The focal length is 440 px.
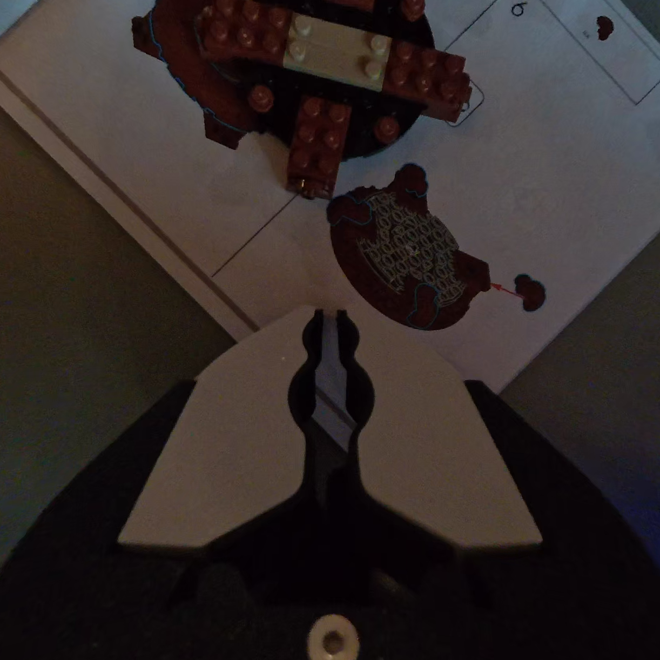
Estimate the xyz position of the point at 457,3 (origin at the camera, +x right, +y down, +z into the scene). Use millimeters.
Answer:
(44, -110, 151)

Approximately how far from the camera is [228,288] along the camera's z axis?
5.73 inches

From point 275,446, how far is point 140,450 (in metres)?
0.024

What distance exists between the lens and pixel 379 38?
0.137 m

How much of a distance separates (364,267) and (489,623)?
0.113 metres

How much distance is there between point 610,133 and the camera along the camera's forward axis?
5.98 inches

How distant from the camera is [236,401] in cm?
8.9

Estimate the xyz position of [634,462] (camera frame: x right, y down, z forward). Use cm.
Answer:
(10.8, 4.7, 15.0)

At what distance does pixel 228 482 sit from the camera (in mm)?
72

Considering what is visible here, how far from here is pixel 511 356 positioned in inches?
5.87

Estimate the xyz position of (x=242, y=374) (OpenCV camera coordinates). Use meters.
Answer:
(-0.019, 0.010, 0.096)

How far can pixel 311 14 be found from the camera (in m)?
0.141

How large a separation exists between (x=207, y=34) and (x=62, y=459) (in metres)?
0.142

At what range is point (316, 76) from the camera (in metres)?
0.140

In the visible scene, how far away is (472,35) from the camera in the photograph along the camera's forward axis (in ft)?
0.494
